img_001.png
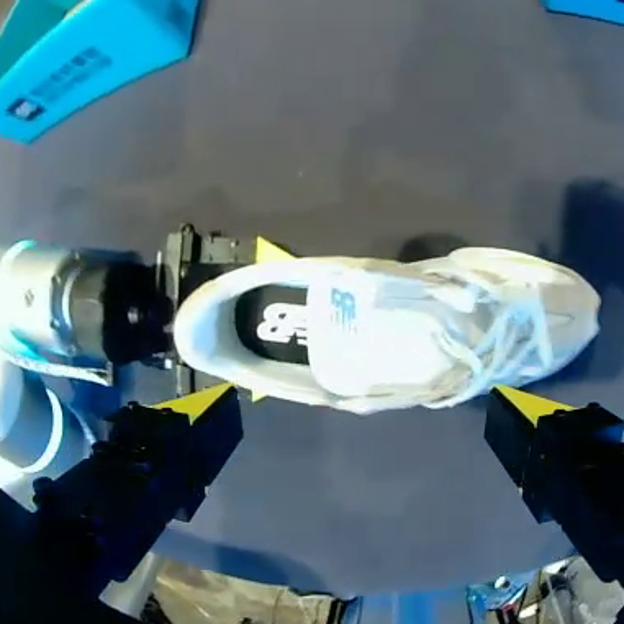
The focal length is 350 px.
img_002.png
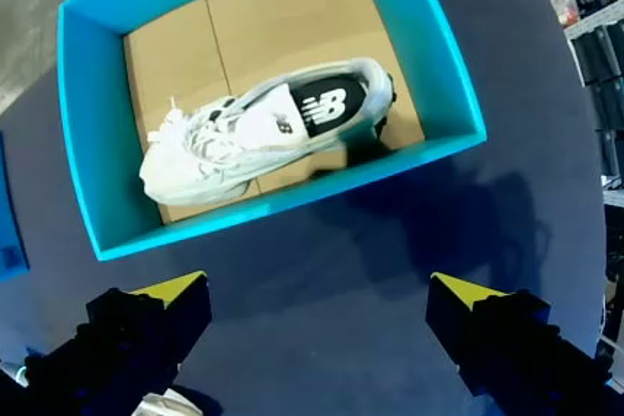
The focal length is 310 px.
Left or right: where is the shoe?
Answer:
left
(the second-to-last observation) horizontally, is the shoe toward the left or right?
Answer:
right
